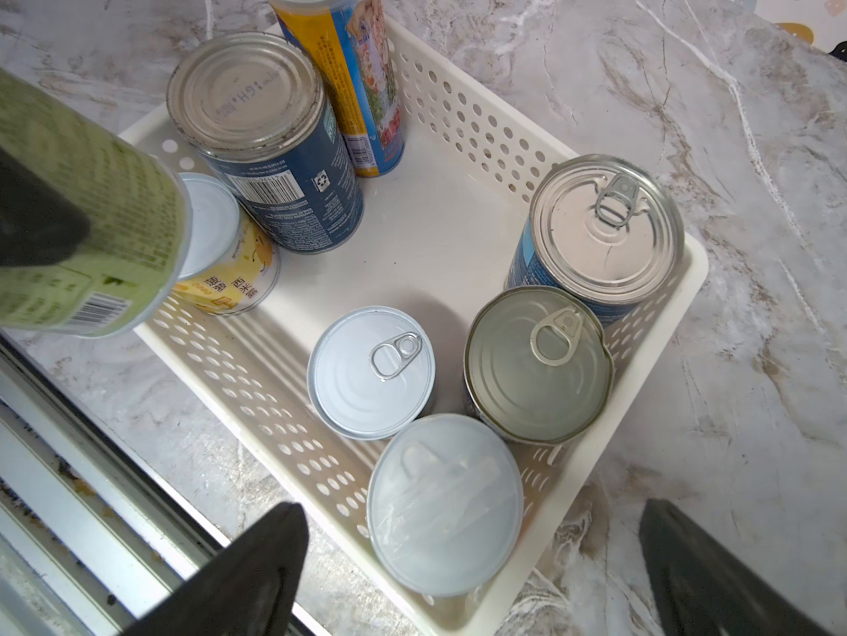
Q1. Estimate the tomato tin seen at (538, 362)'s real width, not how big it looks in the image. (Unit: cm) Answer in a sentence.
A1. The breadth of the tomato tin seen at (538, 362) is about 7.4 cm.

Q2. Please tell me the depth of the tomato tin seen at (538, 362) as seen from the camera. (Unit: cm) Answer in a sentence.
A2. In camera coordinates, the tomato tin seen at (538, 362) has a depth of 17.5 cm.

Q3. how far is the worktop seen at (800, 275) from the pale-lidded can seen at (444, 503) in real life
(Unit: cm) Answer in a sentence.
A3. The pale-lidded can and the worktop sit about 36.4 cm from each other.

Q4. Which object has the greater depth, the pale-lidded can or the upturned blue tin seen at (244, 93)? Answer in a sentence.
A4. Out of the pale-lidded can and the upturned blue tin seen at (244, 93), the one further from the camera is the upturned blue tin.

